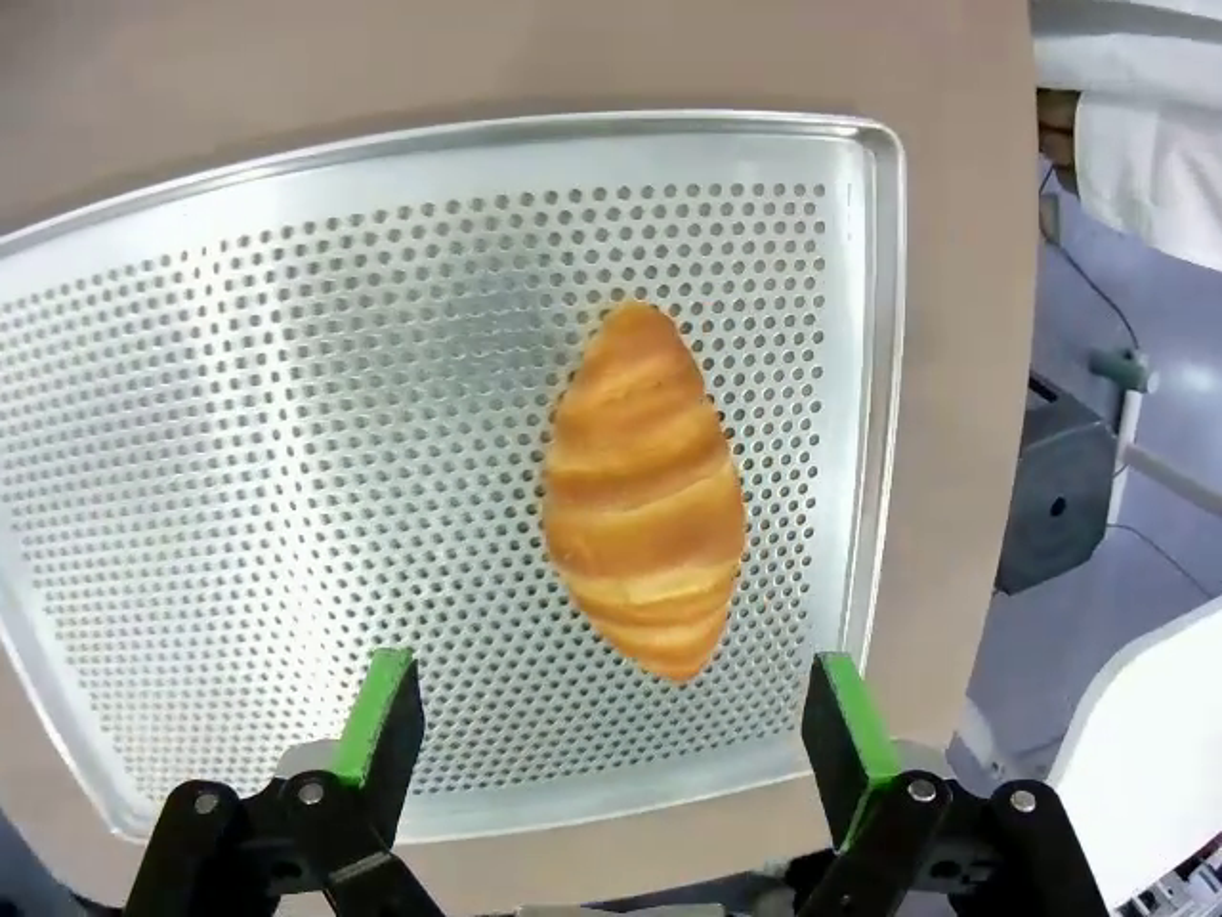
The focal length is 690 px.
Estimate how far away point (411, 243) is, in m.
0.22
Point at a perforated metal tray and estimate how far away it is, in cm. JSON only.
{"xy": [289, 383], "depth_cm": 22.5}
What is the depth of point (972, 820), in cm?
8.5
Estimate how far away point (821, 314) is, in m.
0.25
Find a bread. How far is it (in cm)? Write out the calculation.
Position in the image: (642, 488)
Edge pixels: (543, 491), (741, 491)
Size in the image = 741 − 543 = 198 px
Actual size ≈ 6.7 cm
Depth = focal length × actual size ÷ size in the image = 690 × 6.7 ÷ 198 = 23.3 cm
